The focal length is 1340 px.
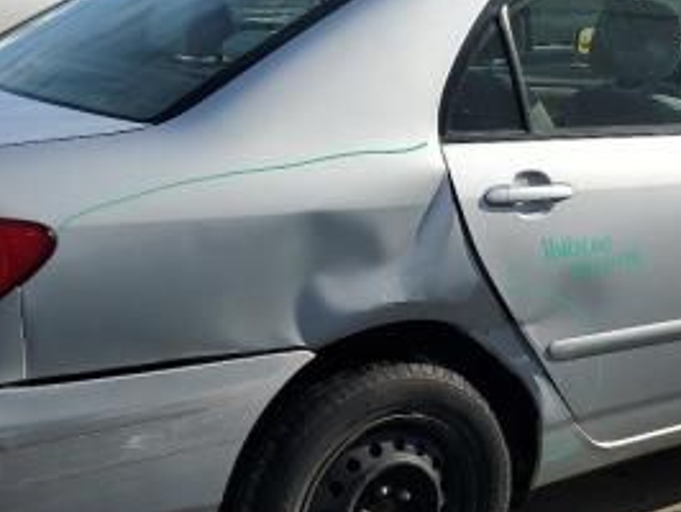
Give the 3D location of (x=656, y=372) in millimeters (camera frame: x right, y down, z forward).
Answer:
(770, 284, 3203)

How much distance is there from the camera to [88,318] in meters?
2.47

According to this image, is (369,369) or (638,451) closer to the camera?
(369,369)

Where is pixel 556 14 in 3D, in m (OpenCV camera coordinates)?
(0.52, -0.58, 3.19)

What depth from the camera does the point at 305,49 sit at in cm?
283

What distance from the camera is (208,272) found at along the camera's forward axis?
2553mm

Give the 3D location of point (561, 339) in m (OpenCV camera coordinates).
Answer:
(0.50, 0.19, 3.01)

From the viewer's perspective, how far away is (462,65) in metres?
2.94

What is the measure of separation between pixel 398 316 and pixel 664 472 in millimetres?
1558

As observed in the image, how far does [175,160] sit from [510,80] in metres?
0.83

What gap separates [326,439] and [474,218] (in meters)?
0.56

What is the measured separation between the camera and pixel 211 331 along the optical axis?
8.43ft

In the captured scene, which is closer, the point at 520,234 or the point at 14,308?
the point at 14,308

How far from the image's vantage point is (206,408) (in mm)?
2569

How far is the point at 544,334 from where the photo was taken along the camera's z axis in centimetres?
298

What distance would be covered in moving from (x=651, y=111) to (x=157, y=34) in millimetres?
1201

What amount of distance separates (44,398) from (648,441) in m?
1.56

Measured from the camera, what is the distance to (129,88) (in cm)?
297

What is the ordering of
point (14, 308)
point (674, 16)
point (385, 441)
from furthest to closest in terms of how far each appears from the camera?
1. point (674, 16)
2. point (385, 441)
3. point (14, 308)

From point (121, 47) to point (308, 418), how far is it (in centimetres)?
110

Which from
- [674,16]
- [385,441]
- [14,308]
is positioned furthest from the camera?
[674,16]

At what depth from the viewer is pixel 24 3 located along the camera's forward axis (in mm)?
11180
